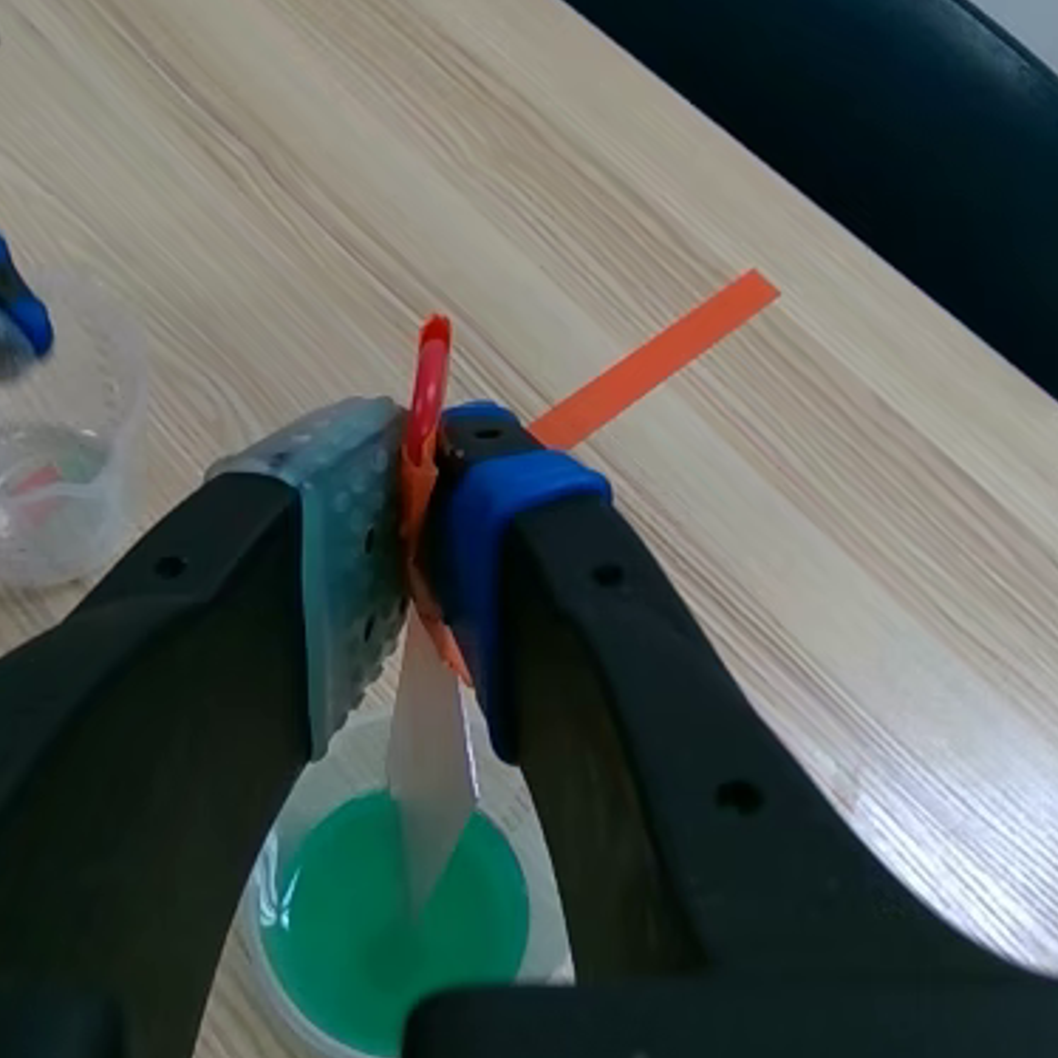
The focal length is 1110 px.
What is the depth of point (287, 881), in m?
0.360
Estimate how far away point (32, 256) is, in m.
0.487
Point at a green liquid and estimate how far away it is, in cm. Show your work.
Position in the image: (355, 966)
Edges: (283, 989), (504, 840)
Size in the image = sqrt((504 - 283)**2 + (989 - 840)**2) = 267 px
True size ~ 8.1 cm
Depth = focal length * true size / size in the image = 1110 * 8.1 / 267 = 33.7 cm
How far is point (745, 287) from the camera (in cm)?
54.4
